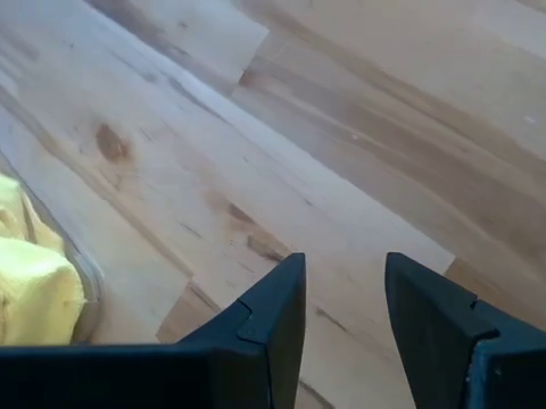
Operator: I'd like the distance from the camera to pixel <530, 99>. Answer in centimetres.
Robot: 14.2 centimetres or so.
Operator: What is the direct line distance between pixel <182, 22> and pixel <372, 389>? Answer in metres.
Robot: The distance is about 0.229 metres.
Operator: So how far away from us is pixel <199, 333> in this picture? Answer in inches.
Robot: 2.5 inches or so.
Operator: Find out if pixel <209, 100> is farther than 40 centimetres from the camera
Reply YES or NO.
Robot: NO
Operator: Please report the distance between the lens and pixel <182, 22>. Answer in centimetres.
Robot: That's 23.2 centimetres.
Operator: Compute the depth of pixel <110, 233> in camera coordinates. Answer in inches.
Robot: Depth: 9.4 inches.
